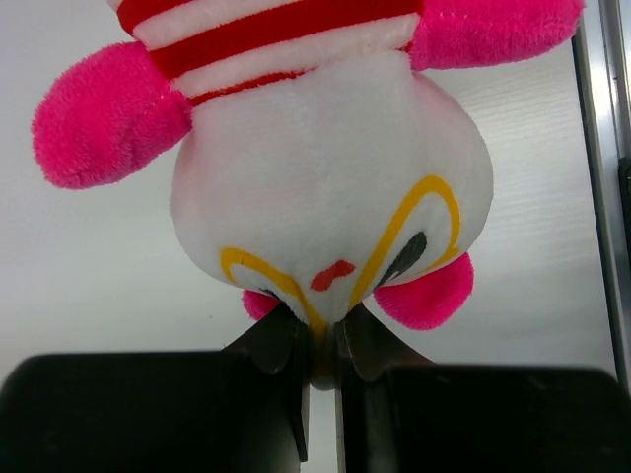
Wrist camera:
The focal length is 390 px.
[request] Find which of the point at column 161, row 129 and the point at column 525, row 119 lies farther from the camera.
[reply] point at column 525, row 119
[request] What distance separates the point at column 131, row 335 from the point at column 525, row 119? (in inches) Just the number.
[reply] 14.7
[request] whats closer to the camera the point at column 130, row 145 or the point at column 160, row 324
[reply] point at column 130, row 145
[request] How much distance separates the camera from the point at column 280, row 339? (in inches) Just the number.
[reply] 3.4
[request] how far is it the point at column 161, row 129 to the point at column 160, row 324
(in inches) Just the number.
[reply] 12.0
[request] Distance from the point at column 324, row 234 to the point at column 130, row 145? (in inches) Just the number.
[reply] 1.9
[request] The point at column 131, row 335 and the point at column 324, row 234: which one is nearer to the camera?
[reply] point at column 324, row 234
